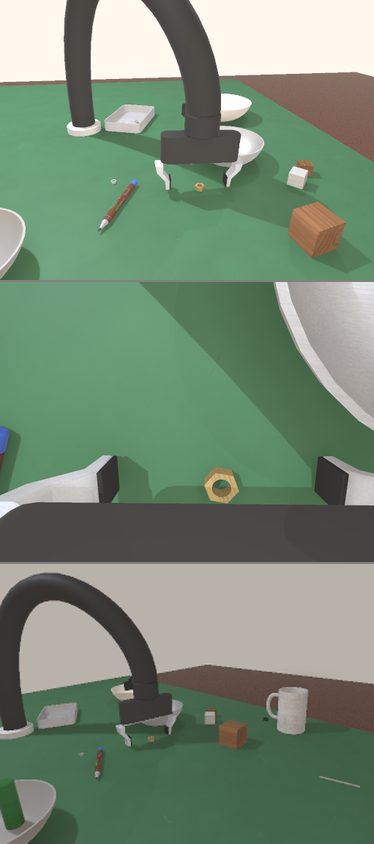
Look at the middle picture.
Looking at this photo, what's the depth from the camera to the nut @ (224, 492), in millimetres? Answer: approx. 130 mm
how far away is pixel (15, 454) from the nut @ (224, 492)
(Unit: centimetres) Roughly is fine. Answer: approx. 12 cm
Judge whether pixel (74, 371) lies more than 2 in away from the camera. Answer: yes
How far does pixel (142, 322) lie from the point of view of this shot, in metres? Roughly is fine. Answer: approx. 0.12 m
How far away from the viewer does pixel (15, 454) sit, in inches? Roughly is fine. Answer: approx. 5 in
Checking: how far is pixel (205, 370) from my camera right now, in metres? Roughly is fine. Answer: approx. 0.12 m
